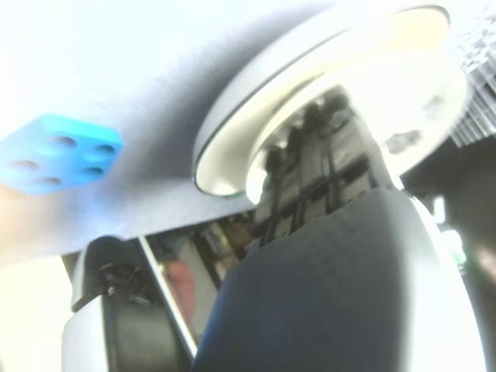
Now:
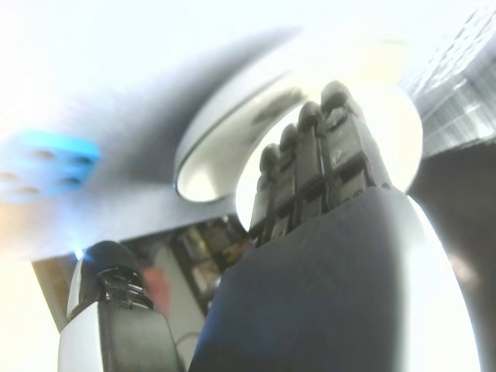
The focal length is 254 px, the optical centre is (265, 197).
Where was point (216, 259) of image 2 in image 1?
[238, 254]
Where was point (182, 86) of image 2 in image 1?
[207, 67]
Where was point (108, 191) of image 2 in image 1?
[131, 183]
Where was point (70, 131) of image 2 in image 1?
[91, 117]
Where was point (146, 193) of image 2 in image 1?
[168, 186]
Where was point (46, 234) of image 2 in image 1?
[71, 227]
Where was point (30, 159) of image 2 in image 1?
[50, 146]
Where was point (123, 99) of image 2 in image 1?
[145, 82]
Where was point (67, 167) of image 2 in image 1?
[89, 156]
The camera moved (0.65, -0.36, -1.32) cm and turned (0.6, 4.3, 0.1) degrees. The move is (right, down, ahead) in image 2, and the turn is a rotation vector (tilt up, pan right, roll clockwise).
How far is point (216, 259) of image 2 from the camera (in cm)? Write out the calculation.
Same point in image 1: (238, 254)
Lens distortion: small
Corrected for the turn = (238, 254) rotated by (-0.6, -4.3, -0.1) degrees = (219, 258)
Disparity in x = 219 - 216 = 3 px, too small to triangulate
Depth by eye ≈ 285.4 cm
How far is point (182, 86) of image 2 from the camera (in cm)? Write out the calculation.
Same point in image 1: (207, 67)
Lens distortion: small
Corrected for the turn = (207, 67) rotated by (-0.6, -4.3, -0.1) degrees = (187, 68)
Disparity in y = 68 - 86 = -18 px
Pixels from centre = 68 - 197 = -129 px
Depth = (focal length · move down - pixels from centre · move ahead) / disparity = (254 · (-0.36) - (-129) · (-1.32)) / (-18) = (-91.44 - 170.28) / (-18) = -261.72 / (-18) = 14.5 cm
